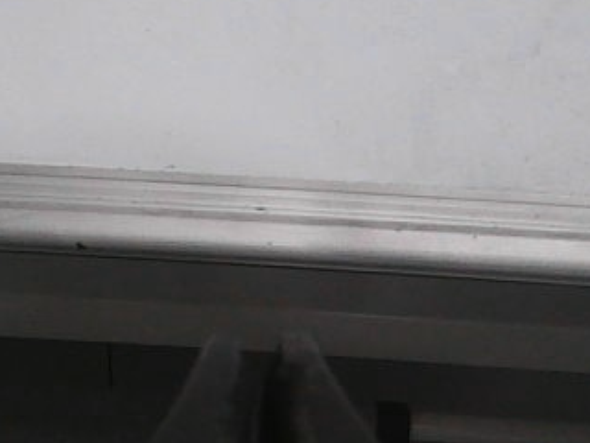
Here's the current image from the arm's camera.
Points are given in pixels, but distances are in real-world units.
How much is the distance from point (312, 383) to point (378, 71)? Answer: I get 13.3 centimeters.
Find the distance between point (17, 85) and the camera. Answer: It's 21.5 centimeters away.
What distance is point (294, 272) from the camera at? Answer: Estimated at 21.6 centimeters.
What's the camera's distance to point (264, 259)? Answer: Somewhere near 21.2 centimeters.
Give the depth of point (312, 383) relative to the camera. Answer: Estimated at 10.0 centimeters.
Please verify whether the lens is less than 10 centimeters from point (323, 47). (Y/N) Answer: N
